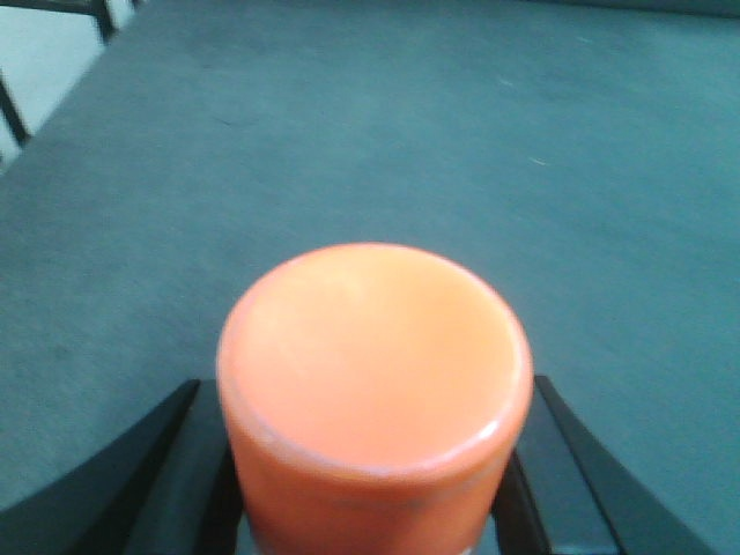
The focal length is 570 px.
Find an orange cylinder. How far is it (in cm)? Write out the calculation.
Position in the image: (376, 364)
Edge pixels: (221, 398), (530, 398)
Span in the image = 530 - 221 = 309 px
Actual span ~ 4.2 cm
Depth = focal length * actual span / span in the image = 570 * 4.2 / 309 = 7.7 cm
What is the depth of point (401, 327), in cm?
8.6
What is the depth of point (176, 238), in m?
0.408
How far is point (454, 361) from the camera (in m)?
0.082
